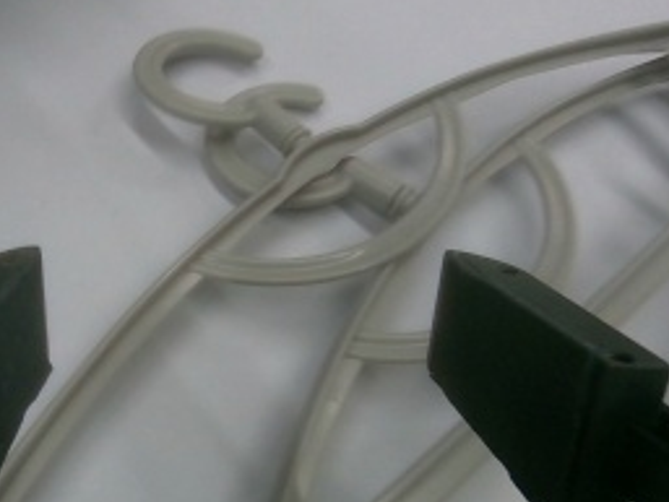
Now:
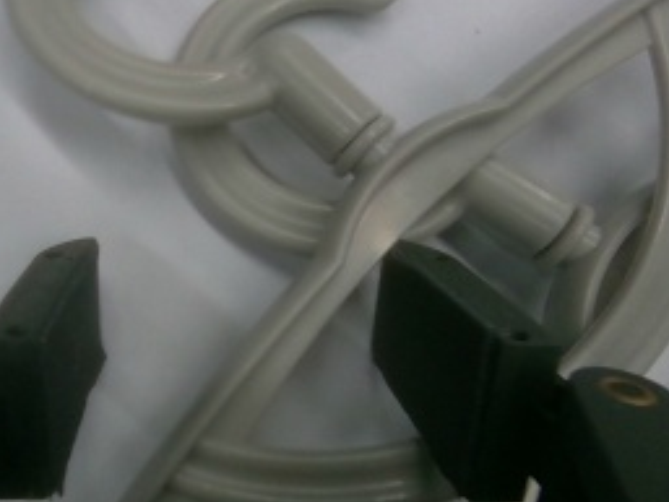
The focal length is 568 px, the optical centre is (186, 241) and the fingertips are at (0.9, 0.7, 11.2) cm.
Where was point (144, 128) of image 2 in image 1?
[192, 142]
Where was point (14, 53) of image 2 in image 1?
[130, 104]
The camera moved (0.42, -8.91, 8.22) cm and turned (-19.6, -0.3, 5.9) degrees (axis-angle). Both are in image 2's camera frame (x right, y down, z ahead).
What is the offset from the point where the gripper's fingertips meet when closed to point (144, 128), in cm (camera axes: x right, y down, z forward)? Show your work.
Match in image 1: (192, 142)
Lens distortion: small
With the camera's turn undone = (192, 142) rotated by (19.6, 0.3, -5.9) degrees = (173, -80)
Parallax in y = -80 − 128 = -208 px
Pixels from centre = -80 − 241 = -321 px
Depth = (focal length × move down − pixels from centre × move ahead) / parallax = (568 × (-8.91) − (-321) × 8.22) / (-208) = (-5060.88 − (-2638.62)) / (-208) = -2422.26 / (-208) = 11.6 cm
Right of the camera = (x − centre x) × depth / focal length = (144 − 186) × 11.6 / 568 = -0.9 cm
Down from the camera = (y − centre y) × depth / focal length = (128 − 241) × 11.6 / 568 = -2.3 cm
From the fingertips = (right, down, depth) − fingertips = (-0.9, -2.3, 11.6) − (0.9, 0.7, 11.2) = (-1.8, -3.0, 0.4) cm
Between the fingers? no
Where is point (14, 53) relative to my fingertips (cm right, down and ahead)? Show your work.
Match in image 1: (130, 104)
Lens distortion: small
With the camera's turn undone = (130, 104) rotated by (19.6, 0.3, -5.9) degrees = (97, -122)
Parallax in y = -122 − 53 = -175 px
Pixels from centre = -122 − 241 = -363 px
Depth = (focal length × move down − pixels from centre × move ahead) / parallax = (568 × (-8.91) − (-363) × 8.22) / (-175) = (-5060.88 − (-2983.86)) / (-175) = -2077.02 / (-175) = 11.9 cm
Right of the camera = (x − centre x) × depth / focal length = (14 − 186) × 11.9 / 568 = -3.6 cm
Down from the camera = (y − centre y) × depth / focal length = (53 − 241) × 11.9 / 568 = -3.9 cm
From the fingertips = (right, down, depth) − fingertips = (-3.6, -3.9, 11.9) − (0.9, 0.7, 11.2) = (-4.5, -4.6, 0.7) cm
Between the fingers? no
